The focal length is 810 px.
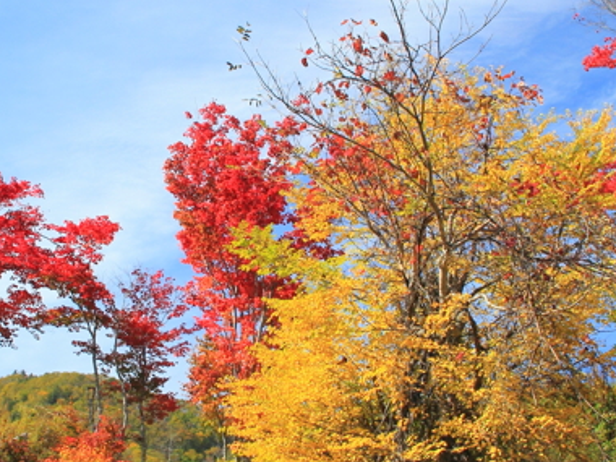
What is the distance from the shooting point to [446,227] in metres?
9.18

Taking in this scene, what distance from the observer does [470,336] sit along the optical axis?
31.9ft

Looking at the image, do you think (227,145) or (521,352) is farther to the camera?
(227,145)

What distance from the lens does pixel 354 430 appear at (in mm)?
9071

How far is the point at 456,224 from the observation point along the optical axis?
9068 millimetres

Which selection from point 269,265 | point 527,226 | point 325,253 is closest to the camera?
point 527,226

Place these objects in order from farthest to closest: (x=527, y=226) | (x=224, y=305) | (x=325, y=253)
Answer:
(x=224, y=305) → (x=325, y=253) → (x=527, y=226)

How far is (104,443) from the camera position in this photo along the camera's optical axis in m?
16.7

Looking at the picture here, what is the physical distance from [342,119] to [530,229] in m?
2.38

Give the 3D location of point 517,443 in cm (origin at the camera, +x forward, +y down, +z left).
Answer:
(911, 237, -232)

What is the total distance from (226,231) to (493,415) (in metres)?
9.18

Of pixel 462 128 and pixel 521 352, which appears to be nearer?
pixel 521 352

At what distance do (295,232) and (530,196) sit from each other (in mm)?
6421

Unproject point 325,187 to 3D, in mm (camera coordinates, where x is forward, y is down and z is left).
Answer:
(8792, -469, -169)

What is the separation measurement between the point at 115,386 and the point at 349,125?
1703cm

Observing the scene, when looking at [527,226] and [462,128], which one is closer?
[527,226]

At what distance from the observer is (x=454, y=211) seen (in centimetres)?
841

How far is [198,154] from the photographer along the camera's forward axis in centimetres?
1846

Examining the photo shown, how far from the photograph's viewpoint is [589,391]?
9972 millimetres

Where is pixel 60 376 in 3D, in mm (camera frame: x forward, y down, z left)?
(57582, 10584, 17972)

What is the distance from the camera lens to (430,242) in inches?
352

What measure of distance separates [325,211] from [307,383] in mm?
2030

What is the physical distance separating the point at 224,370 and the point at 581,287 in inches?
417
